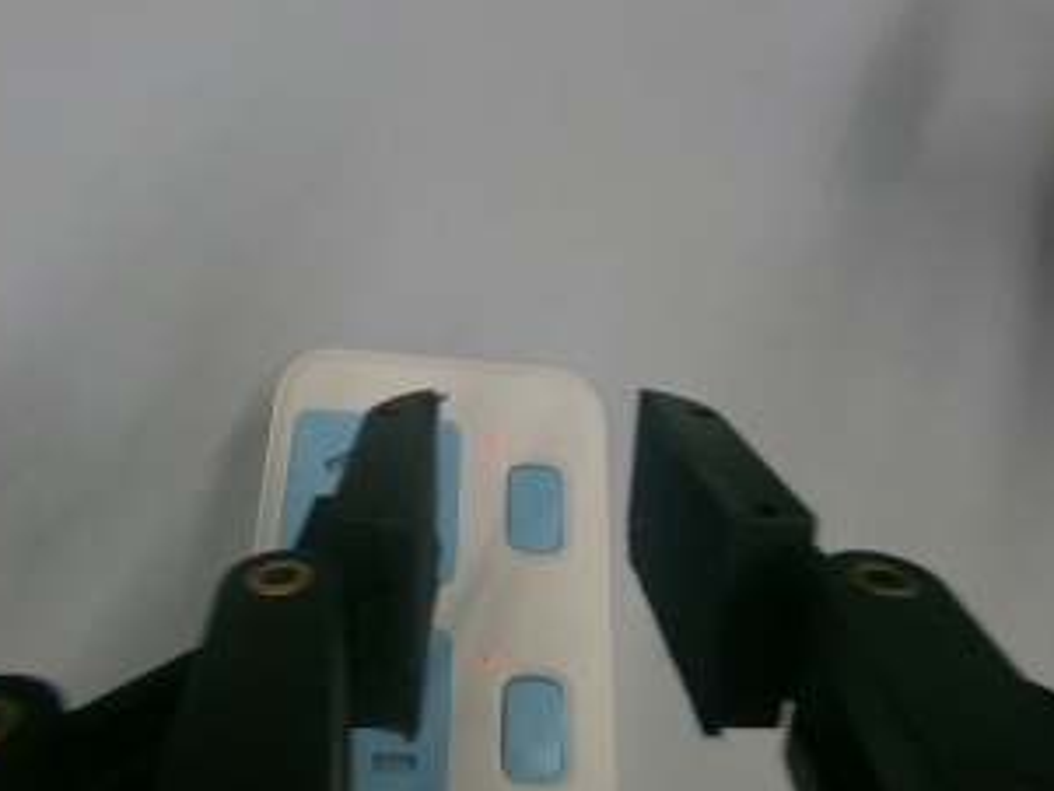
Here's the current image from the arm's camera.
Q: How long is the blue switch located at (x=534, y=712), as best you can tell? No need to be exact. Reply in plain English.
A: The longest side of the blue switch located at (x=534, y=712) is approximately 2 centimeters.
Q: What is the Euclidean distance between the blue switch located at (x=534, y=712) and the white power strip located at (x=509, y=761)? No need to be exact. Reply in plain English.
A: The distance of the blue switch located at (x=534, y=712) from the white power strip located at (x=509, y=761) is about 1 centimeter.
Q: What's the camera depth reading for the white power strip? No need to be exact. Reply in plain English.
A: In this image, the depth of the white power strip is roughly 14 centimeters.
